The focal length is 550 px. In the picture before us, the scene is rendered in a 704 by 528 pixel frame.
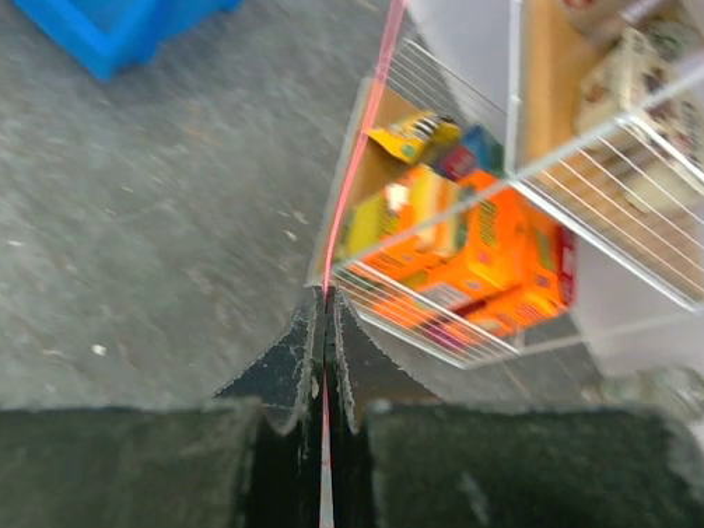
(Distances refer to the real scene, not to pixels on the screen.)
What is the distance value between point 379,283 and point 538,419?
0.46 m

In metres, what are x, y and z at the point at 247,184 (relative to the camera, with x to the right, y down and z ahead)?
(-0.101, -0.077, 0.519)

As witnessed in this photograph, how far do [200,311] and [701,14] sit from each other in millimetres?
458

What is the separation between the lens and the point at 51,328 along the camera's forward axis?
38.6 centimetres

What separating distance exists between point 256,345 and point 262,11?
38.3 centimetres

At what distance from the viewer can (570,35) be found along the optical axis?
43.5 centimetres

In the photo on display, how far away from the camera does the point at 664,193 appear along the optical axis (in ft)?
1.19

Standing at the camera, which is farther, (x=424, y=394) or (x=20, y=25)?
(x=20, y=25)

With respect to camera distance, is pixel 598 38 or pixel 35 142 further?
pixel 598 38

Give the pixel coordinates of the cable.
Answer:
(370, 108)

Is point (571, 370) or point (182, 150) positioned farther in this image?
point (571, 370)

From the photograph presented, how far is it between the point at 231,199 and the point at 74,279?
156mm

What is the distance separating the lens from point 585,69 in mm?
428

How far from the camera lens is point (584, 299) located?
73.7 centimetres

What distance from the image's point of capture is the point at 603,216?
0.36 meters

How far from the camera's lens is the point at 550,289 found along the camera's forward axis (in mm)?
468

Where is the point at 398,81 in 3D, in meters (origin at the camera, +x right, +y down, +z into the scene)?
(0.059, -0.233, 0.692)

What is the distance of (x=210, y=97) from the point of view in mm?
529
